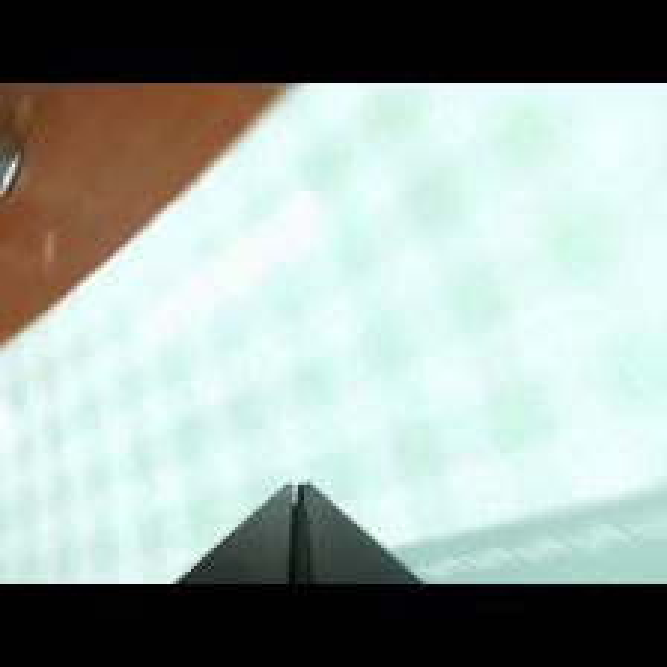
The range from the camera to pixel (x=430, y=174) is 495 mm.
Along the optical axis, pixel (x=236, y=245) is offset behind pixel (x=591, y=361) by 214 mm.
Pixel (x=573, y=257) is at a depth of 423 mm.
Taking depth into account, pixel (x=617, y=418) and pixel (x=281, y=108) are 387 mm apart.
For pixel (x=617, y=418) versus pixel (x=281, y=108), closer to the camera is pixel (x=617, y=418).
